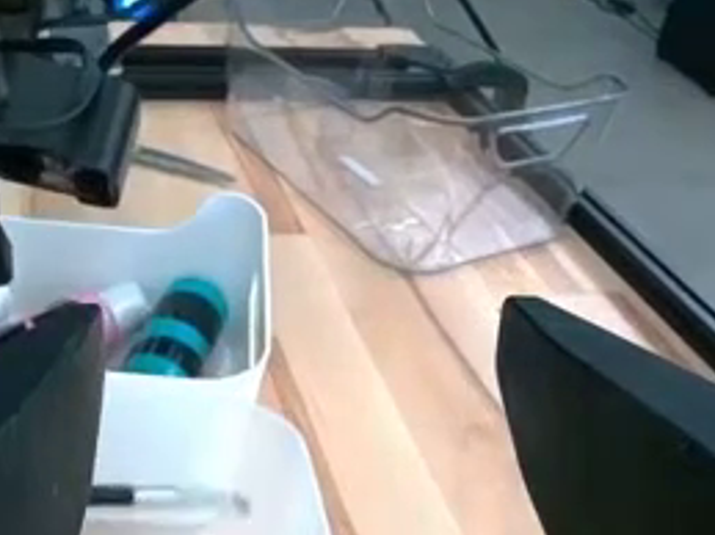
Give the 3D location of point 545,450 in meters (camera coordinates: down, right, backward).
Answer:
(0.019, 0.019, -0.100)

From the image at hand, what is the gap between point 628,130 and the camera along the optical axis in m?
3.076

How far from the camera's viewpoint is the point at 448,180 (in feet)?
1.730

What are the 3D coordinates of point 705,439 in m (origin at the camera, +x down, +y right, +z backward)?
(0.013, 0.027, -0.076)

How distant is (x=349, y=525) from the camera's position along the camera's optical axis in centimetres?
38.1

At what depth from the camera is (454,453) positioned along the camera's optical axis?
1.413 feet

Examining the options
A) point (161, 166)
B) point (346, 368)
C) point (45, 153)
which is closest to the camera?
point (45, 153)

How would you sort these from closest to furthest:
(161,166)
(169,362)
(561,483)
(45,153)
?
(561,483) < (45,153) < (169,362) < (161,166)

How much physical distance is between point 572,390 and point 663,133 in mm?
3189

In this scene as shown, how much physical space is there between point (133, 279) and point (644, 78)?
3403 millimetres

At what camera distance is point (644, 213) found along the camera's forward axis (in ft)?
8.524

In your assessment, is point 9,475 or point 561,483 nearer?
point 9,475

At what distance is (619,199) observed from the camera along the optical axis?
2.657m

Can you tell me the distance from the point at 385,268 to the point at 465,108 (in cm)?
25.4

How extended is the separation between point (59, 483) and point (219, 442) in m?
0.254

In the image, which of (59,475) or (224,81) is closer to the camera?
(59,475)

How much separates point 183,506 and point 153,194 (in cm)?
26.4

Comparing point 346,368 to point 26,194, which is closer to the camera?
point 346,368

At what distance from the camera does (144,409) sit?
1.032 feet

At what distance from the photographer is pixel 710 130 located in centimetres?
317.6

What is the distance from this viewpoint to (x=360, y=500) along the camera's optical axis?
39.4cm

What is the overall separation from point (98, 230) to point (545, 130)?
0.258m

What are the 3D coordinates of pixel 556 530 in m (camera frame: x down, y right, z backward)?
(0.027, 0.020, -0.098)
